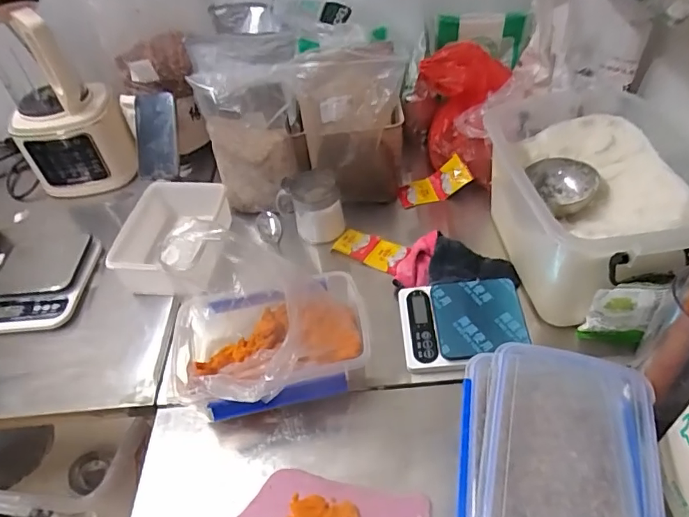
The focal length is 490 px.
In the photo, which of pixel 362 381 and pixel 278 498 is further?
pixel 362 381

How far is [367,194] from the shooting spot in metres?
0.935

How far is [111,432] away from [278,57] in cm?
102.1

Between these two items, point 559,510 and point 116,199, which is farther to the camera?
point 116,199

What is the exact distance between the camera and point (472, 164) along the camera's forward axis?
3.021 feet

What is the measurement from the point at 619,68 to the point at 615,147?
0.424ft

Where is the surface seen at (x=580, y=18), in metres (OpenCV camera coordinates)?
(0.362, -0.363, 0.768)

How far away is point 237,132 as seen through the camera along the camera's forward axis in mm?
901

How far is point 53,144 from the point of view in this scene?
100.4cm

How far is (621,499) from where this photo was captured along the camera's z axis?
1.538ft

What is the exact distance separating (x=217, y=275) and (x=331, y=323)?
0.595 ft

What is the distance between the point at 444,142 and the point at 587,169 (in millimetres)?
274

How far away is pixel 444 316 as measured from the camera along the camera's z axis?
2.261 feet

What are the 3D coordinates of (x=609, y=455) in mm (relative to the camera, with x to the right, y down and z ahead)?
(289, 214, 501)

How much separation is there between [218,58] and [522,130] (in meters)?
0.549

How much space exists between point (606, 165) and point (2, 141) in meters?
1.292

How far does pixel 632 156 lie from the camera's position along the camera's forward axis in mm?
741

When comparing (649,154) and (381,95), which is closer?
(649,154)

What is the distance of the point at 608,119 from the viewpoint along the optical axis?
0.790 meters

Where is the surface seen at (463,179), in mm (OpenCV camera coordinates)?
(224, -145, 921)

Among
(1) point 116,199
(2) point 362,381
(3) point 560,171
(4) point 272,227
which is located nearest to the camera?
(2) point 362,381

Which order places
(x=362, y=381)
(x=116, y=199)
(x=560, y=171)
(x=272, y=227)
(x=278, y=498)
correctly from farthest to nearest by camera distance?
1. (x=116, y=199)
2. (x=272, y=227)
3. (x=560, y=171)
4. (x=362, y=381)
5. (x=278, y=498)

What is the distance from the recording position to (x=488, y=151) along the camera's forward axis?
88.8 centimetres
